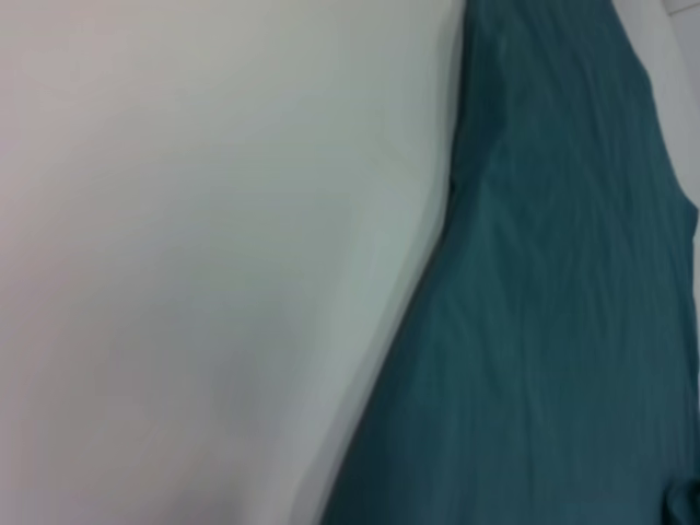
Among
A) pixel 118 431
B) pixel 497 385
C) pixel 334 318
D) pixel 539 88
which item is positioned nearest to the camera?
pixel 118 431

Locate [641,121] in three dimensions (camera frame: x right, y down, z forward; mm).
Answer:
(312, -152, 703)

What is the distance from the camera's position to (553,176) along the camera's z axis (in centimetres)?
45.3

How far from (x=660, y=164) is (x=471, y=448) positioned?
57.0 cm

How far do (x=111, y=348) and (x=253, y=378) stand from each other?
4.9 centimetres

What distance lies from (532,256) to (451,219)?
9.7 cm

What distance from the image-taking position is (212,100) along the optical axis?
0.206 meters

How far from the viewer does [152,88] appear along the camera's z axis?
0.187m

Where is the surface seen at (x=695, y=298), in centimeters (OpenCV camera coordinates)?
(42.0, 3.7, 80.3)

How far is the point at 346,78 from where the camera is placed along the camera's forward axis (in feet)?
0.877

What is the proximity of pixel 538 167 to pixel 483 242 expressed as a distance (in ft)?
0.403

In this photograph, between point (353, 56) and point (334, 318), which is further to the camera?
point (353, 56)

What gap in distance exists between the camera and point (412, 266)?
0.933 feet

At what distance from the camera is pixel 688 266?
776 millimetres

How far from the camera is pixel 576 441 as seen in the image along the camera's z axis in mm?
404

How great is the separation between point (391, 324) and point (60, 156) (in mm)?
143

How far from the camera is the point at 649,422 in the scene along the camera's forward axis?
53.8 cm

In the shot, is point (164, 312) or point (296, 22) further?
point (296, 22)

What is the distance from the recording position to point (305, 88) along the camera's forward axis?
0.803 feet

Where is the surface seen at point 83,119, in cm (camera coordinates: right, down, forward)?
(-6.5, -3.7, 16.8)

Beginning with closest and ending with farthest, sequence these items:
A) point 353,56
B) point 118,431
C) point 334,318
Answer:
1. point 118,431
2. point 334,318
3. point 353,56

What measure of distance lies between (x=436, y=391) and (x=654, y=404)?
36.1cm
